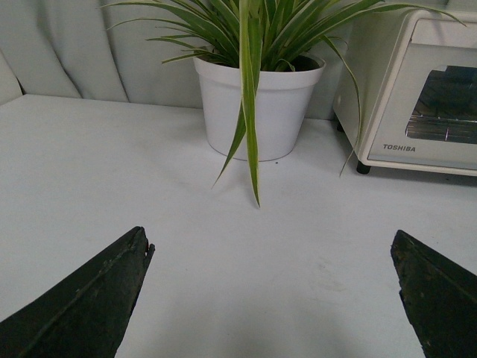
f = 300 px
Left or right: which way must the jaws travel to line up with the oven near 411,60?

Right.

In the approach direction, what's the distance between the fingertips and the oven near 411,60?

10.1 inches.

